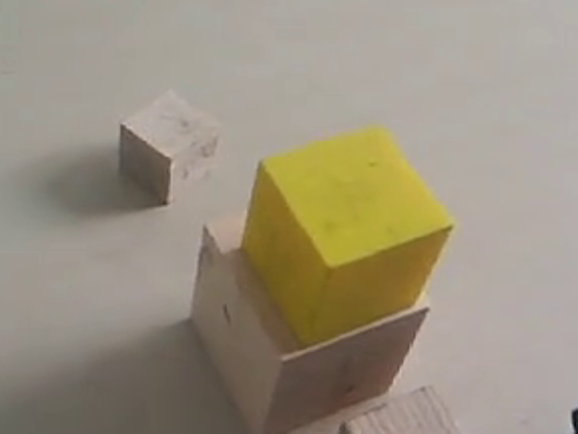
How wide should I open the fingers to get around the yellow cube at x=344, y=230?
3 inches

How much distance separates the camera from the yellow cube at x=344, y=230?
15 inches

